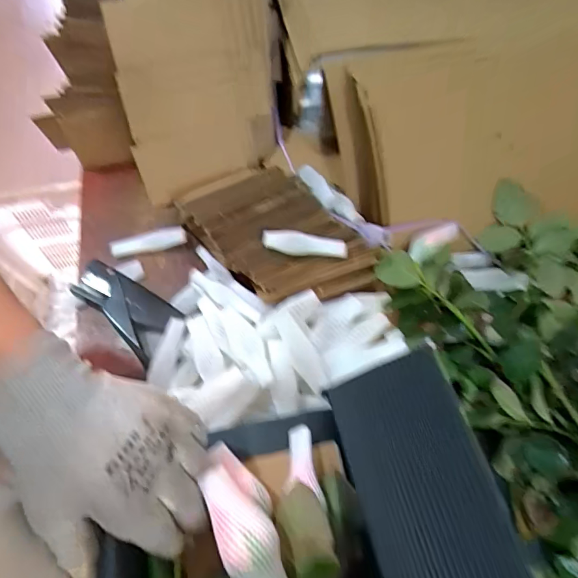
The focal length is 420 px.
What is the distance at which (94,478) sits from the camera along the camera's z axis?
0.22 metres

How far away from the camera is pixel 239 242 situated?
465mm

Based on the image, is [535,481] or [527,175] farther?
[527,175]

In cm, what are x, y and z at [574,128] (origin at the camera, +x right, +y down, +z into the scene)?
(76.3, -42.9, 111.3)

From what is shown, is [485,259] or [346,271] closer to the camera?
[346,271]

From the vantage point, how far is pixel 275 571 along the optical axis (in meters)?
0.24

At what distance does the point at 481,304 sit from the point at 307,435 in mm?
244

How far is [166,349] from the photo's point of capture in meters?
0.48

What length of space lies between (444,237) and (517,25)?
68.7 cm

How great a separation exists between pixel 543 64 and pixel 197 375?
1063mm

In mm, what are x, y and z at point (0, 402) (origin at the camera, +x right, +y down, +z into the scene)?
(-153, 60, 221)

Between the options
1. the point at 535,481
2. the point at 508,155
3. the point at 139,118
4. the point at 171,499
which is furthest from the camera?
the point at 508,155

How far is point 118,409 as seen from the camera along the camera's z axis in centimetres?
24.2

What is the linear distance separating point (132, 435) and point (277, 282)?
0.832 ft

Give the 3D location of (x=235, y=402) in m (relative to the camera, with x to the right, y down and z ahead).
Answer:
(-0.052, 0.112, 0.409)

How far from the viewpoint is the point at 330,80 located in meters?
0.50

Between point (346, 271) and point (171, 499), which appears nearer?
point (171, 499)

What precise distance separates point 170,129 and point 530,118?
3.221 ft

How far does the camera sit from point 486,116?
1.12 meters

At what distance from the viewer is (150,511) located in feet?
0.76

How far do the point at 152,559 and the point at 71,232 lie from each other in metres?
1.26

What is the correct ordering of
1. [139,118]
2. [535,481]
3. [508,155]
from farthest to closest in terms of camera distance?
1. [508,155]
2. [139,118]
3. [535,481]

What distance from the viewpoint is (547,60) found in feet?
3.15
